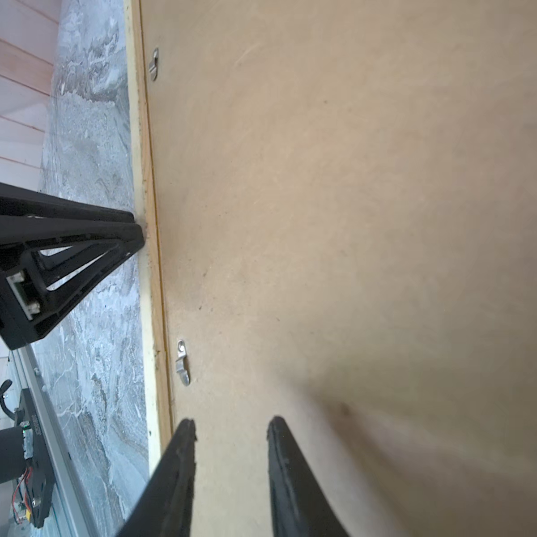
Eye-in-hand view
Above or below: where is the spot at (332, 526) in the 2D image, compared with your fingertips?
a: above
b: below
b: below
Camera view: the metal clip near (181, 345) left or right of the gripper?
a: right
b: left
b: left
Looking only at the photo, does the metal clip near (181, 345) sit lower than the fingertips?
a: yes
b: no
b: no
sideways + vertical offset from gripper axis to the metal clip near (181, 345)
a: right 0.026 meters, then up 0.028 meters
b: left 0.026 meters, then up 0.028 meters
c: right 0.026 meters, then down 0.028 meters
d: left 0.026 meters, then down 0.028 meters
d: left 0.026 meters, then down 0.028 meters
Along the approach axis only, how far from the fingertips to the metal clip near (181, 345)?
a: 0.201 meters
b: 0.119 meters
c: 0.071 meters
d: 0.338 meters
c: 0.071 meters
